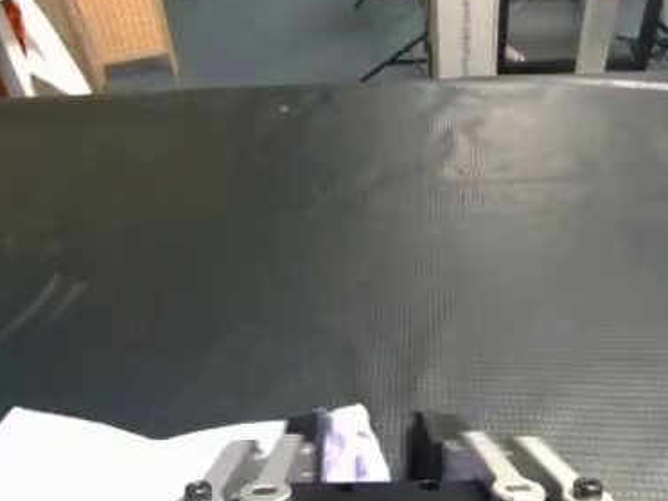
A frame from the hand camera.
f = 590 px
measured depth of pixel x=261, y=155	0.41 metres
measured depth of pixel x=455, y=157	0.38 metres
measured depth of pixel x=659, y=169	0.35 metres
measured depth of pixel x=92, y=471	0.23 metres
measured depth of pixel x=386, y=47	2.64 metres
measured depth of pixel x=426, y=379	0.25 metres
